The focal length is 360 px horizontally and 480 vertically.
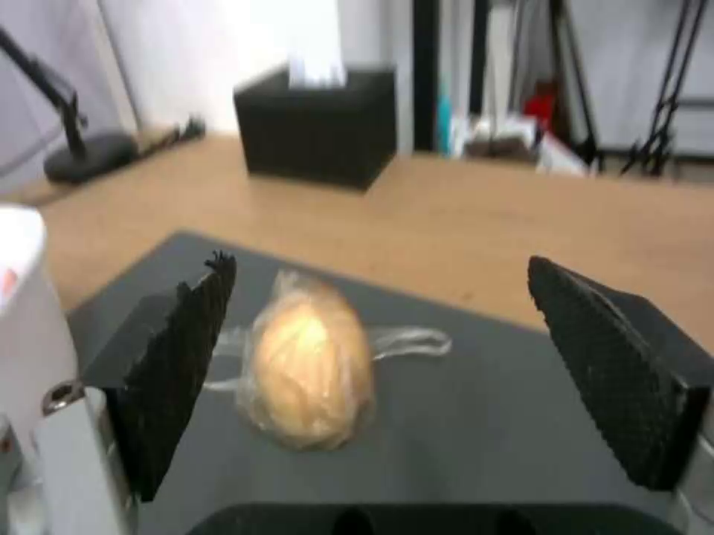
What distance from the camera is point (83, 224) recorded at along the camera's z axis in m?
0.430

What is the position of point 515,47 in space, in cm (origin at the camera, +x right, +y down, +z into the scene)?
(62.6, -65.3, 143.5)

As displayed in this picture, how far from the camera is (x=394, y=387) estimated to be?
9.09 inches

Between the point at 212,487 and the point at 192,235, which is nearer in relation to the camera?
the point at 212,487

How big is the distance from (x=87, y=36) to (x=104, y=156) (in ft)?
1.125

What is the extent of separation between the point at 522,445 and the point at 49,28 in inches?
41.93

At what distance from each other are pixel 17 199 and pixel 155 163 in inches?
7.15

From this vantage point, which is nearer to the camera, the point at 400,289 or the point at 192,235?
the point at 400,289

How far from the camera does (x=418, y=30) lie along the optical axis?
0.598 meters

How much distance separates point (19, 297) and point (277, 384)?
16.0cm

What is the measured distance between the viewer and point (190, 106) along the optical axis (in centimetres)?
71.3

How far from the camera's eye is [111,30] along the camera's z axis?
72.4 centimetres

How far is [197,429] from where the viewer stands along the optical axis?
0.226m

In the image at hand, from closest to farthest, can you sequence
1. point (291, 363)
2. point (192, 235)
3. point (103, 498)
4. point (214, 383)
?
point (103, 498) < point (291, 363) < point (214, 383) < point (192, 235)

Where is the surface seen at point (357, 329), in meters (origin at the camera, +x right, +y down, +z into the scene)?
(-0.001, 0.029, 0.218)

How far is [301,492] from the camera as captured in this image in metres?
0.194

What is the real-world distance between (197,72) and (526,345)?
67.1 cm

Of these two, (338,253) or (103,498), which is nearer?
(103,498)

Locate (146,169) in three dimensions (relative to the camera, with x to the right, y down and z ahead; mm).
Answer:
(-308, -105, 522)

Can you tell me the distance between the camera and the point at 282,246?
0.351 metres

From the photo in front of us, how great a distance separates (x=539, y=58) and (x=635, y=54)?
1.733 ft

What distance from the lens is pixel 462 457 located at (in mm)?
197

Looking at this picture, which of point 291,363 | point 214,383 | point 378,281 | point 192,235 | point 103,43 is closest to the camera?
point 291,363
